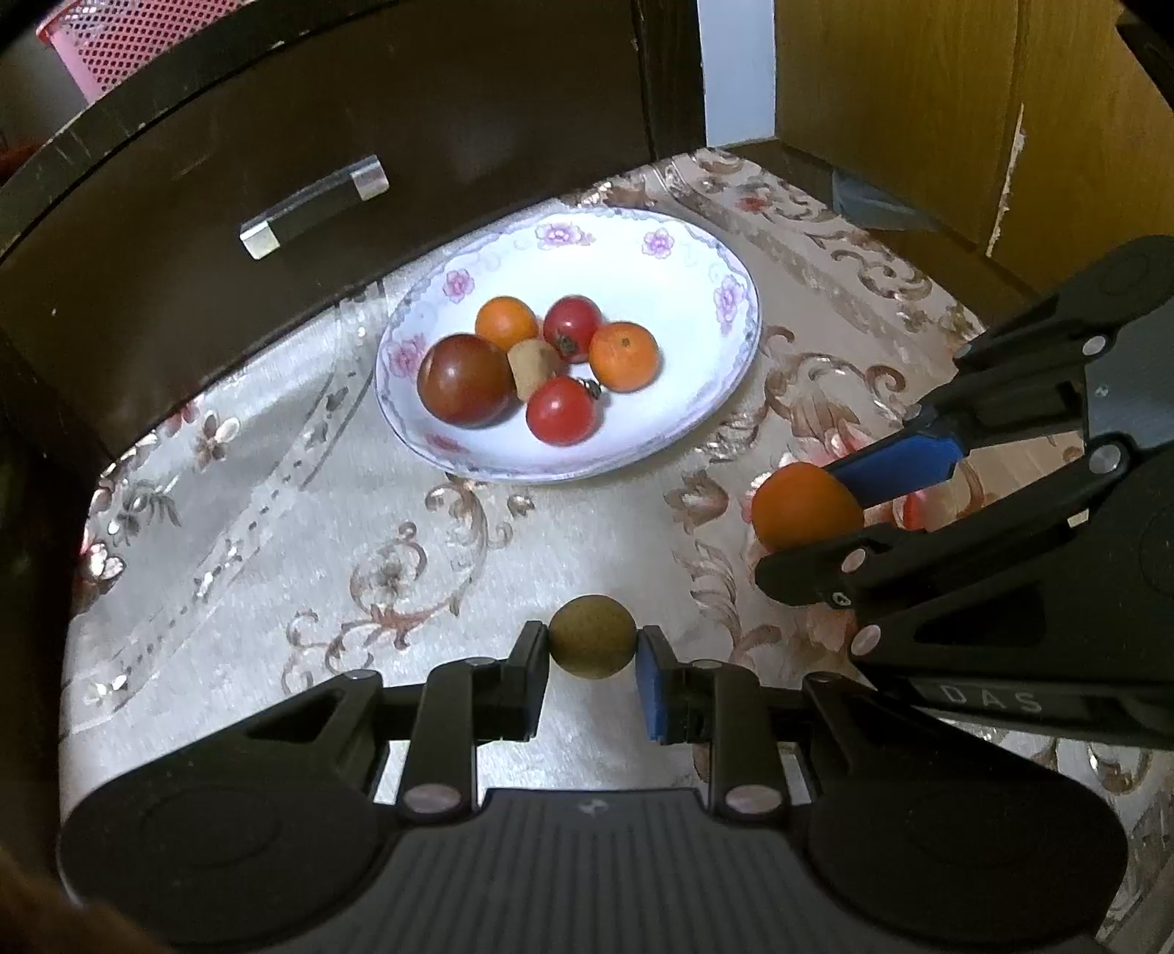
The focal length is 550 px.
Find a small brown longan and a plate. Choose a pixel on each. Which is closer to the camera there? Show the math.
Small brown longan: at (593, 635), depth ≈ 14.5 cm
Plate: at (723, 382), depth ≈ 20.2 cm
Compare the depths: 14.5 < 20.2
Answer: small brown longan
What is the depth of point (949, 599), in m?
0.08
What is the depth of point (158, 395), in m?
0.27
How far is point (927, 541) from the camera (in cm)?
9.1
